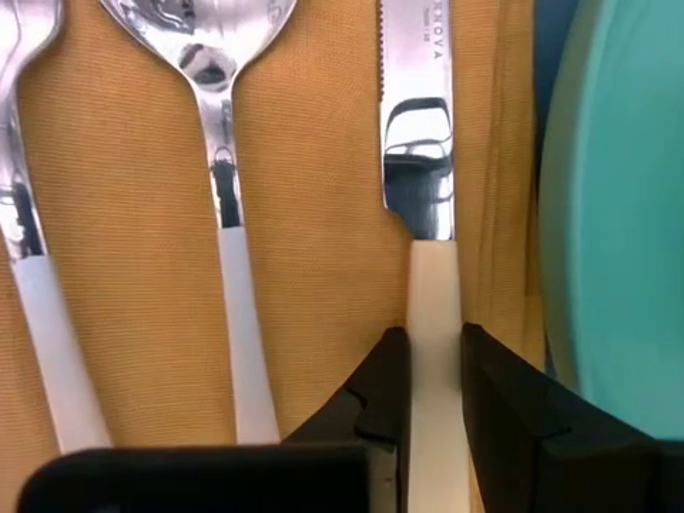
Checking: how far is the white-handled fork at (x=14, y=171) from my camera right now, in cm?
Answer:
8.0cm.
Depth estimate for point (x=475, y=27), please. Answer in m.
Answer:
0.096m.
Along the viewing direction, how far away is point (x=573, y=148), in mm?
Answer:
90mm.
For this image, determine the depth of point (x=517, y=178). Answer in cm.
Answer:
10.2cm.
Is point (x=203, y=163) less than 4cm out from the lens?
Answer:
Nope.
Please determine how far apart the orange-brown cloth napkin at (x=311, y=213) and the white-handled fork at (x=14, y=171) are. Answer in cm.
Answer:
4.9cm.
